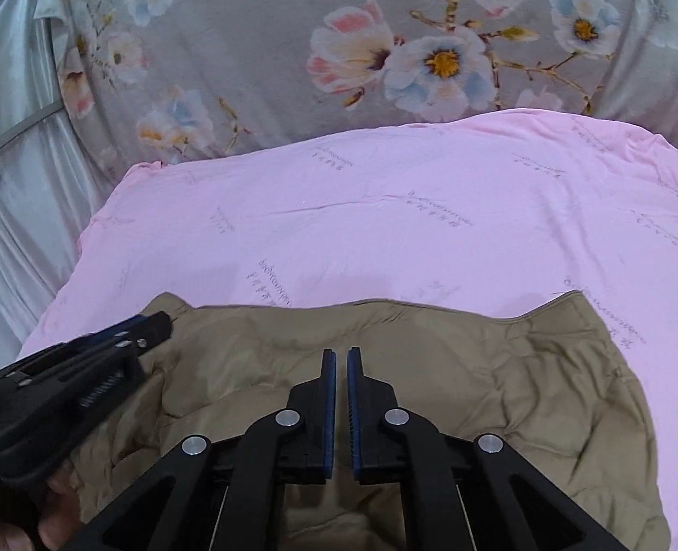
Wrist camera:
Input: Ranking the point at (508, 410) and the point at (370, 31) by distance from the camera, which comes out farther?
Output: The point at (370, 31).
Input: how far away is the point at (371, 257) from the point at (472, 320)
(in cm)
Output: 17.4 centimetres.
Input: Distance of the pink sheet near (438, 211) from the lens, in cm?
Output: 34.7 centimetres.
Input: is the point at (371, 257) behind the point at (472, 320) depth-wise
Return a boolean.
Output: True
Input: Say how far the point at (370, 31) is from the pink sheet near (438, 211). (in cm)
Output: 35.8 centimetres.
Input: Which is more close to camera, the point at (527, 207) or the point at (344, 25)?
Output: The point at (527, 207).
